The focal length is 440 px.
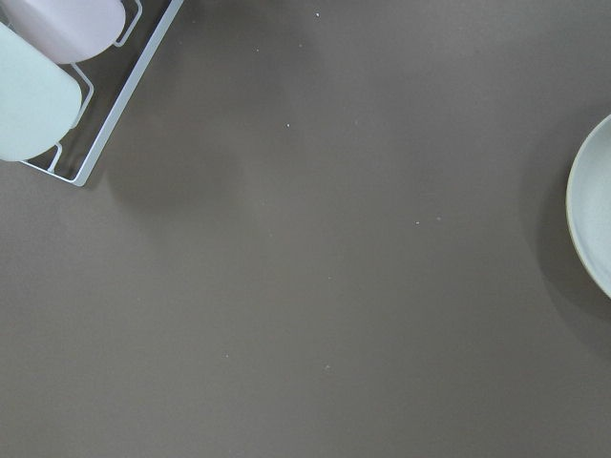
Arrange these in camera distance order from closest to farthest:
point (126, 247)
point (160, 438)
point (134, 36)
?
point (160, 438), point (126, 247), point (134, 36)

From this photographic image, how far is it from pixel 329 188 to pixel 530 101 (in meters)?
0.194

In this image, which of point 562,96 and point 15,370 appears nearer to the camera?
point 15,370

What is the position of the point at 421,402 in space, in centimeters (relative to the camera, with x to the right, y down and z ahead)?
(9.2, 13.6, 35.4)

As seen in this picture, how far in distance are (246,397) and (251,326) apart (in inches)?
2.19

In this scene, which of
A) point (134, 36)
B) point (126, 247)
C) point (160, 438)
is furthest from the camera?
point (134, 36)

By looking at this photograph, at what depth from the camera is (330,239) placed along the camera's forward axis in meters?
0.376

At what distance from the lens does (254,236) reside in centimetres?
37.8

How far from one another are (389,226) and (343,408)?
153 mm

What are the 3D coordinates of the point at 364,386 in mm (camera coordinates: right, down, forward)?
(47, 125, 356)

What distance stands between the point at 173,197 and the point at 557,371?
0.348 m

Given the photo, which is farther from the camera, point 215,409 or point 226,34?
point 226,34

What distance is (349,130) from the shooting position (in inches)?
15.41

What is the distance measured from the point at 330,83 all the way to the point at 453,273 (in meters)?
0.198

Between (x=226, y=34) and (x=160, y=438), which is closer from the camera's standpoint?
(x=160, y=438)

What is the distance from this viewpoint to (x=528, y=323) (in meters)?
0.361

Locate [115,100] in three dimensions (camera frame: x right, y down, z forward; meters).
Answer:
(-0.170, -0.118, 0.398)

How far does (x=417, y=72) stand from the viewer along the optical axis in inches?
15.69

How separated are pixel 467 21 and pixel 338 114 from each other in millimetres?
148

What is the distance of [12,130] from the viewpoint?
0.284 metres

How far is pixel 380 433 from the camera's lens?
13.79 inches

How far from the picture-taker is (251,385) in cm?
35.8

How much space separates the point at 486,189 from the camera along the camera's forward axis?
0.380 meters
